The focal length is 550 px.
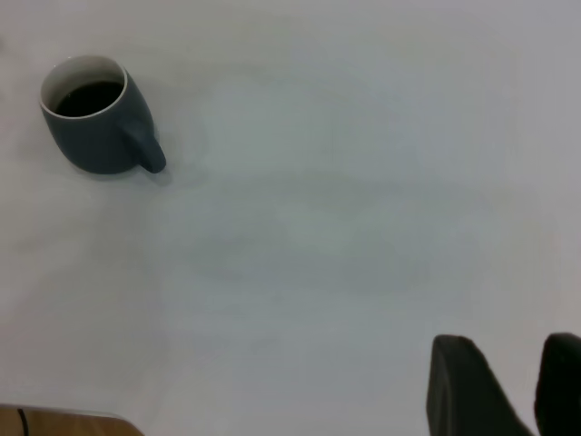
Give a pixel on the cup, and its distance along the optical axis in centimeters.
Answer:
[100,136], 52.9 centimeters

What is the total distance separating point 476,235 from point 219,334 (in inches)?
10.61

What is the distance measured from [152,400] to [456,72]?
49.5 centimetres

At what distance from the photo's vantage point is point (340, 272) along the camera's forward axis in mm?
529

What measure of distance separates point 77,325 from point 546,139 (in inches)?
20.52

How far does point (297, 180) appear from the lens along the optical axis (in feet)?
1.907

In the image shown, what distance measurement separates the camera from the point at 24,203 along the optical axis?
22.17 inches

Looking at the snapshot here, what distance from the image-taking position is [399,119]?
2.049 ft

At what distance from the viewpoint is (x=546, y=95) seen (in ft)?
2.116

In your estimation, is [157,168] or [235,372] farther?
[157,168]

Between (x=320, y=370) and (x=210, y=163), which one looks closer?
(x=320, y=370)

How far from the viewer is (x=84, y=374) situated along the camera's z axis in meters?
0.478

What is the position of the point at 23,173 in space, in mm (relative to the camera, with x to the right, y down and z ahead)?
(-274, -52, 582)

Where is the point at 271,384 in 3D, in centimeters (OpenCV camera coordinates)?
(-1.2, 13.9, 47.5)

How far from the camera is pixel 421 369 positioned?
1.588 feet

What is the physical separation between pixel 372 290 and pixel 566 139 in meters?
0.291

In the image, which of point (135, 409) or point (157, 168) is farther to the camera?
point (157, 168)

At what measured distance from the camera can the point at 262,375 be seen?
47.9 centimetres
